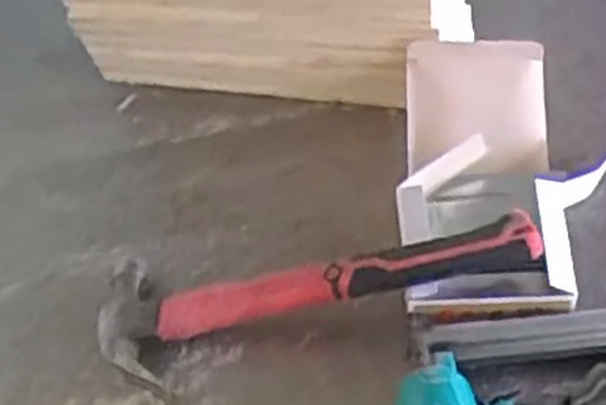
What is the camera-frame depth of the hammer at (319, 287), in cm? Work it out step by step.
Edge pixels: (96, 321), (544, 265)
True size across the line of sight ≈ 34.1 cm
Apparent size = √((544 - 96)² + (321 - 265)²) = 451 px
Focal length ≈ 960 px
Depth = focal length · true size / apparent size = 960 · 34.1 / 451 = 72.6 cm
